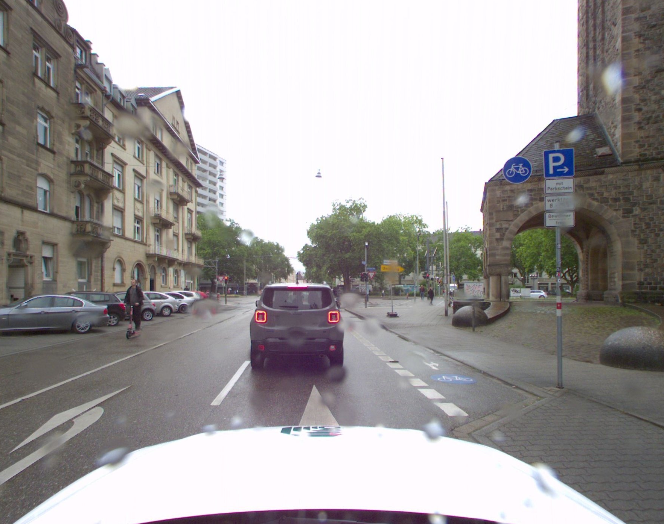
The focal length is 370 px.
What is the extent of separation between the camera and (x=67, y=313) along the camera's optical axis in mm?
12267

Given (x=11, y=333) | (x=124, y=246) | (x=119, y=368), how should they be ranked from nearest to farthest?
(x=119, y=368) → (x=11, y=333) → (x=124, y=246)

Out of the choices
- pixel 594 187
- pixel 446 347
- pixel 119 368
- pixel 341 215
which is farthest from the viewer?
pixel 341 215

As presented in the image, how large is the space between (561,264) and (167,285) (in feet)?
210

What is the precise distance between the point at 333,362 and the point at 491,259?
1532 centimetres

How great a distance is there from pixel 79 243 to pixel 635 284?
98.1 feet

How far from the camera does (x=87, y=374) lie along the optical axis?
6242mm

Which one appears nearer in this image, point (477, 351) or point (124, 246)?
point (477, 351)

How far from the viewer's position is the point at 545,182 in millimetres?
5842

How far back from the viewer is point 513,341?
10.5 m

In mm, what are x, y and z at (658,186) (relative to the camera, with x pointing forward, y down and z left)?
(17387, -3171, -14155)

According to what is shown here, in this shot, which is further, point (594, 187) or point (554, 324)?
point (594, 187)

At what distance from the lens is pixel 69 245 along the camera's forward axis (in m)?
21.2

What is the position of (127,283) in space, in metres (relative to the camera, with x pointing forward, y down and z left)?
(28.32, 1.74, 16.71)

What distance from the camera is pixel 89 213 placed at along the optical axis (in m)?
23.7

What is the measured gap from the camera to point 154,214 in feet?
109

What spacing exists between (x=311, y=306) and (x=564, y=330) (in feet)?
29.6

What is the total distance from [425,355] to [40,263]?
20.8 meters

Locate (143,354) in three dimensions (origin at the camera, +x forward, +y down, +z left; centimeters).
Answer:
(845, 225, 463)

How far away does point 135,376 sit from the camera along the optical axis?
622 centimetres

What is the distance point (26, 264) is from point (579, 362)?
76.3ft

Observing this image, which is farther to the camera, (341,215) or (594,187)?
(341,215)

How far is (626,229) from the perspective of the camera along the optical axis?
1760cm
